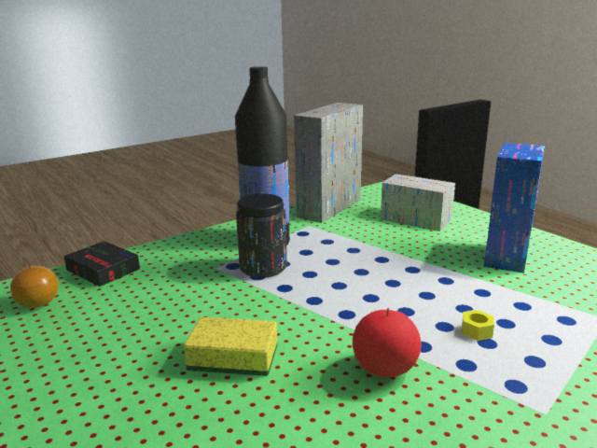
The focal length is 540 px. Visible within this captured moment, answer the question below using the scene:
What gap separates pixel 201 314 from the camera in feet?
2.52

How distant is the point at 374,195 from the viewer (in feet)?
4.02

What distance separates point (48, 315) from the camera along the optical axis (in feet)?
2.52

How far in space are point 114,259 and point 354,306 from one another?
0.40 meters

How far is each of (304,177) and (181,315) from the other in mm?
414

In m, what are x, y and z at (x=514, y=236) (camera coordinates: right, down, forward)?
(0.340, 0.020, 0.847)

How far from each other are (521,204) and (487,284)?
13.3cm

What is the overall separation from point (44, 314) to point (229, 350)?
0.32 meters

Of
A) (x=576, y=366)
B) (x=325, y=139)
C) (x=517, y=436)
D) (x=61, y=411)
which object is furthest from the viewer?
(x=325, y=139)

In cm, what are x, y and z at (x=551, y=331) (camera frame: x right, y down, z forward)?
(33.3, 14.2, 70.8)

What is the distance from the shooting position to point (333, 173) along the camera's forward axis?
3.526 ft

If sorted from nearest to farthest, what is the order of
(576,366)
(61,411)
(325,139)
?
(61,411)
(576,366)
(325,139)

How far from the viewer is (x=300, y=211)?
1.10 m

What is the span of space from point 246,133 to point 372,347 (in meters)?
0.44

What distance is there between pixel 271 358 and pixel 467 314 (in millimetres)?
268

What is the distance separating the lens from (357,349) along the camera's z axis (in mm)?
612

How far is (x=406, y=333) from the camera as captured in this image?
59.9 cm

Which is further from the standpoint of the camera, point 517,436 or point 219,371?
point 219,371

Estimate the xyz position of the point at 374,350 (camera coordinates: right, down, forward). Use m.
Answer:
(0.084, 0.140, 0.595)

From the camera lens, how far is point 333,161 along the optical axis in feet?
3.49

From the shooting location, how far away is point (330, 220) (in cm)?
108.8

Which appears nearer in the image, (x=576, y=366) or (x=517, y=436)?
(x=517, y=436)
